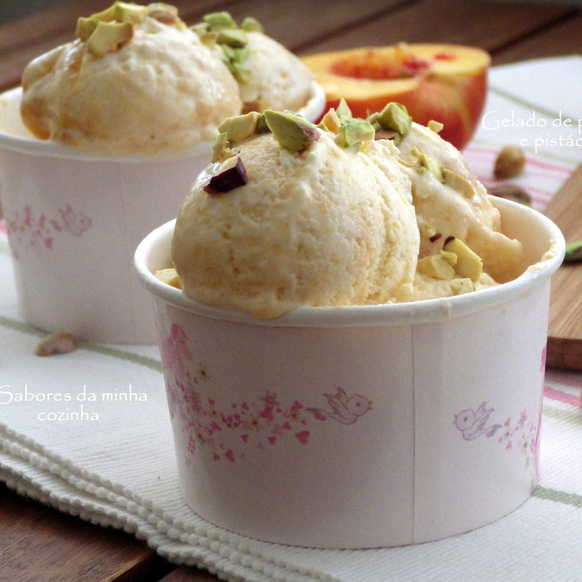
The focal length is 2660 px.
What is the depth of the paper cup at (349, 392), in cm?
60.3
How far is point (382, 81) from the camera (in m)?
0.832
